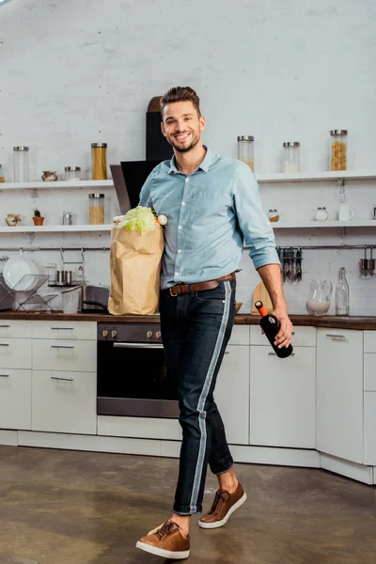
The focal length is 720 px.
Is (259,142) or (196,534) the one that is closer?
(196,534)

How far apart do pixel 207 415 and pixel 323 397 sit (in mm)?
1448

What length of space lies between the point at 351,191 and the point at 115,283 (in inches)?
97.7

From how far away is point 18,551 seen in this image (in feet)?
8.84

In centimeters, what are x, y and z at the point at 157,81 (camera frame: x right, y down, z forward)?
(-22, -141, 504)

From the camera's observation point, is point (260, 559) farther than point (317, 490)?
No

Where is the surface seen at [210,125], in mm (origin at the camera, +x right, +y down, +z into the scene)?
(152, -1079, 4930)

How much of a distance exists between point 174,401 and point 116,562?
5.51 ft

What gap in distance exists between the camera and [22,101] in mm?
5332

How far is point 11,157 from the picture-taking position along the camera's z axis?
5371 millimetres

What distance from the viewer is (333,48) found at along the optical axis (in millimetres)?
4711

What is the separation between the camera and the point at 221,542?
9.11 feet

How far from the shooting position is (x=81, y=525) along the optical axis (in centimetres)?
299

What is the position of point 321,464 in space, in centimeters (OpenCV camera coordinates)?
(76, 103, 405)

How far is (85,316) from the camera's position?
4.41m

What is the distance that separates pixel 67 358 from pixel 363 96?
2.54 m

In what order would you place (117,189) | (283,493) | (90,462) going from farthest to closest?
1. (117,189)
2. (90,462)
3. (283,493)

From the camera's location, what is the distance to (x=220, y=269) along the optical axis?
2.66m

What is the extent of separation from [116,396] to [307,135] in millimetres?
2115

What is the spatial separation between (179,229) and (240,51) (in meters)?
2.62

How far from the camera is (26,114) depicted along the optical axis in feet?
17.5

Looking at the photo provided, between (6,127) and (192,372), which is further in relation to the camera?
(6,127)

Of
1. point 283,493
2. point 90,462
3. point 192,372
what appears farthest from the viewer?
point 90,462
